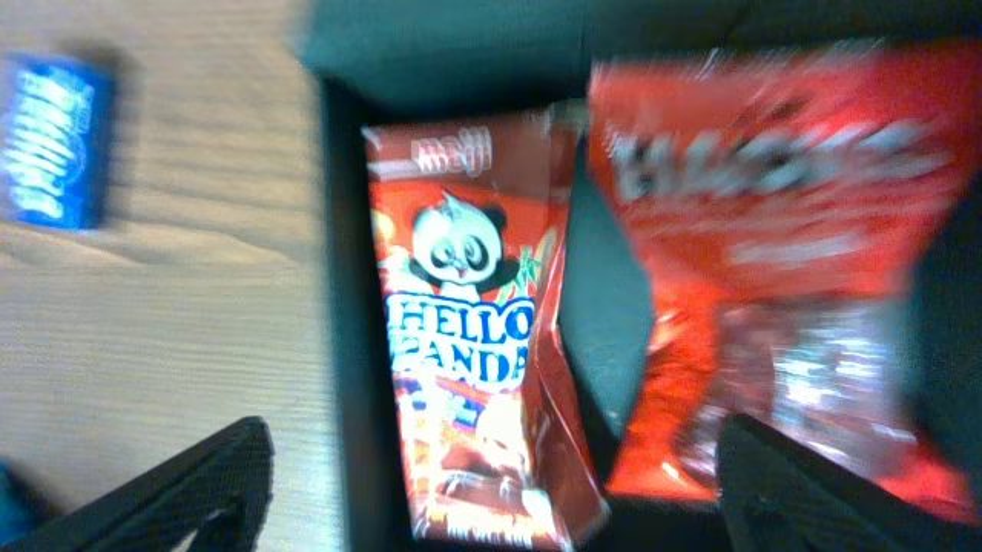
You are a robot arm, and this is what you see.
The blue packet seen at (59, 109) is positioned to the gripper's left.
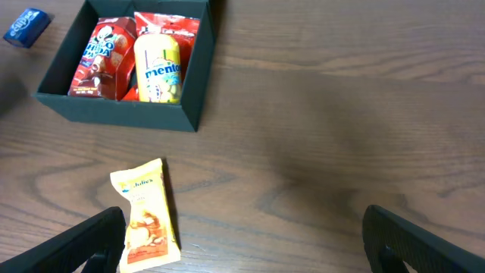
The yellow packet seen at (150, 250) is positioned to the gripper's left.
